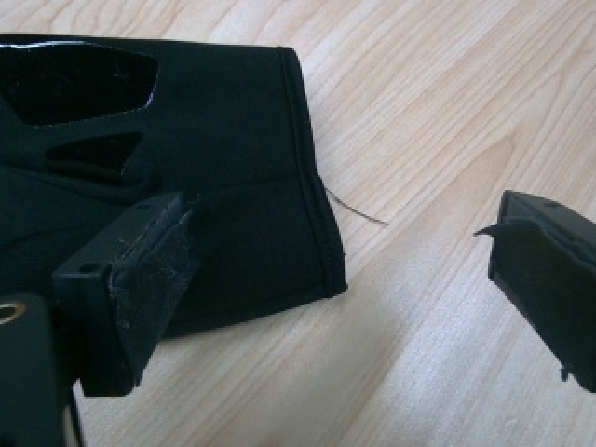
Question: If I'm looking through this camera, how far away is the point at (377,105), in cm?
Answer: Approximately 16.0 cm.

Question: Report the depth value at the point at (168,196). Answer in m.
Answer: It's roughly 0.100 m from the lens.

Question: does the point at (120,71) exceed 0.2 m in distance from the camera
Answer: No.

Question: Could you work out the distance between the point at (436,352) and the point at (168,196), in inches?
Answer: That's roughly 3.6 in.

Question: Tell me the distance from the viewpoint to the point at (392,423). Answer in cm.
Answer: The depth is 11.4 cm.

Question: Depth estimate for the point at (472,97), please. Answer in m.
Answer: It's 0.168 m away.

